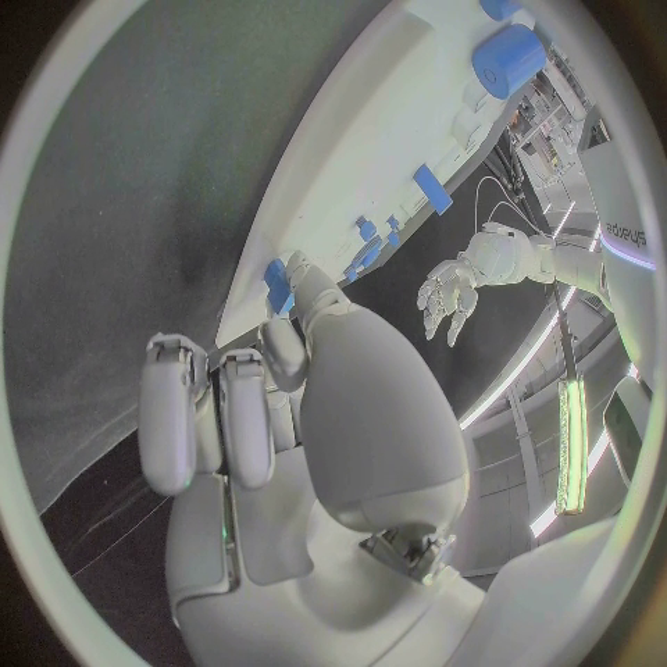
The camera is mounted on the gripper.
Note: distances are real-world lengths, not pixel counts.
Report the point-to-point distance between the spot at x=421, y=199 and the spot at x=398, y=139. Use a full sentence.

The straight-line distance between the spot at x=421, y=199 and the spot at x=398, y=139 is 24.1 cm.

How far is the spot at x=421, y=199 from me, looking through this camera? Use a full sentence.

The camera is separated from the spot at x=421, y=199 by 26.0 cm.

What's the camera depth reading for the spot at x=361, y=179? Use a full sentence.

The distance from the camera to the spot at x=361, y=179 is 9.1 cm.

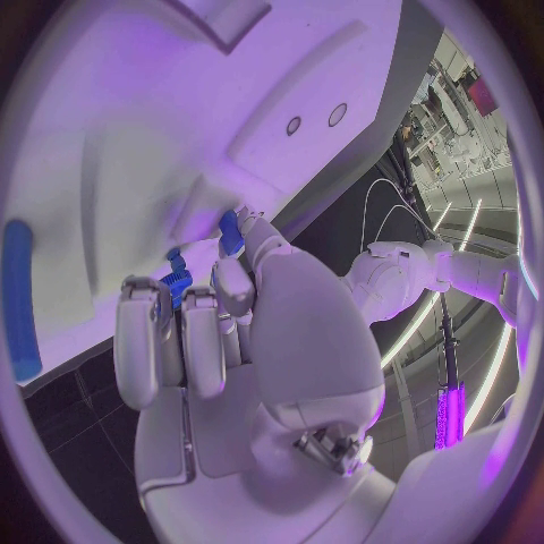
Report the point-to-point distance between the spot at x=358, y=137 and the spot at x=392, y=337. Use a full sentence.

The straight-line distance between the spot at x=358, y=137 and the spot at x=392, y=337 is 127.7 cm.

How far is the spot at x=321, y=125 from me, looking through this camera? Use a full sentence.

The camera is separated from the spot at x=321, y=125 by 9.7 cm.

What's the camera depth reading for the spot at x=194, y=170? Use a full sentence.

The distance from the camera to the spot at x=194, y=170 is 7.6 cm.

